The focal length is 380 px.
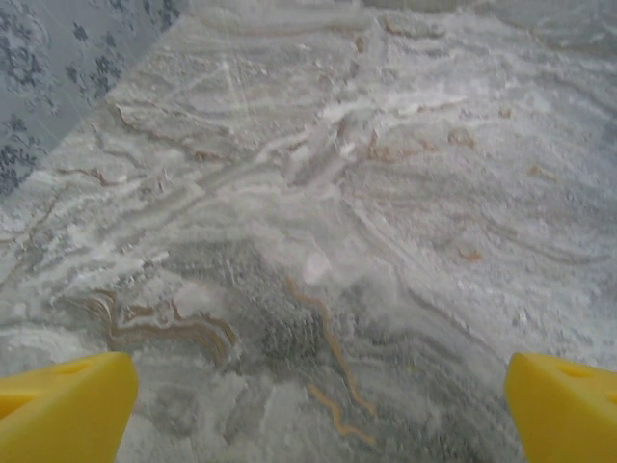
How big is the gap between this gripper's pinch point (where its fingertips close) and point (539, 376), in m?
0.049

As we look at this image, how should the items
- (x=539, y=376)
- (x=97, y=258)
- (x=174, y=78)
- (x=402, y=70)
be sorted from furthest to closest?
(x=174, y=78)
(x=402, y=70)
(x=97, y=258)
(x=539, y=376)

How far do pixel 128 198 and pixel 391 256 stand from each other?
0.458 feet

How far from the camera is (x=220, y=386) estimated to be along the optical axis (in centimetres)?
13.9

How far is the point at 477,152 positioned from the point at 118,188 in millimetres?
193

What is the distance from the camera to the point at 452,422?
0.409 ft

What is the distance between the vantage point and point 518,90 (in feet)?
0.728

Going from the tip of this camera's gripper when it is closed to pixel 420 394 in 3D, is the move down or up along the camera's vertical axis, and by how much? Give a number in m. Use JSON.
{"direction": "down", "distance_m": 0.021}

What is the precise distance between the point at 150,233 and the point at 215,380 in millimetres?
82

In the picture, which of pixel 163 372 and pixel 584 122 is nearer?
pixel 163 372

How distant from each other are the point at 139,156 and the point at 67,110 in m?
0.137

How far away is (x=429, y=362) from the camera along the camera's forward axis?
0.449 feet

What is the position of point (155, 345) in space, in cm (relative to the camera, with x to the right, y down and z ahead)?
(-6.3, 4.5, 15.0)

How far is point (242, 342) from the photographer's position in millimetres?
147

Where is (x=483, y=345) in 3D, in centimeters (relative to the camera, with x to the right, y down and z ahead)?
(6.3, 4.2, 13.8)

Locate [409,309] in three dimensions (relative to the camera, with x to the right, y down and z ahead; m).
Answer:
(0.038, 0.030, 0.149)

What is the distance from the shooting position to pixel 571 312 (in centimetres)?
14.3

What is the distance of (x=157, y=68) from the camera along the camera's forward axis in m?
0.274

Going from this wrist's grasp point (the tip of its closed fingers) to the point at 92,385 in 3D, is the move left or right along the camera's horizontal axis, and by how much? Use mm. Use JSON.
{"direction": "left", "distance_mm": 47}

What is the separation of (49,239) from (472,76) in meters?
0.257

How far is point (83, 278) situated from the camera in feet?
0.565

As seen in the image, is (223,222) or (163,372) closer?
(163,372)

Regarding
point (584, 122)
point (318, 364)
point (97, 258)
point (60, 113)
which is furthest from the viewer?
point (60, 113)

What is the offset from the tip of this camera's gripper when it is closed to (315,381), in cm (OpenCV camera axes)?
(0.0, 1.9, 4.4)

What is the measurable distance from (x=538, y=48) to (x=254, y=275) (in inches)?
9.30

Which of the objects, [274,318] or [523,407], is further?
[274,318]

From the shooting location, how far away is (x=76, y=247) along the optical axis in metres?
0.183
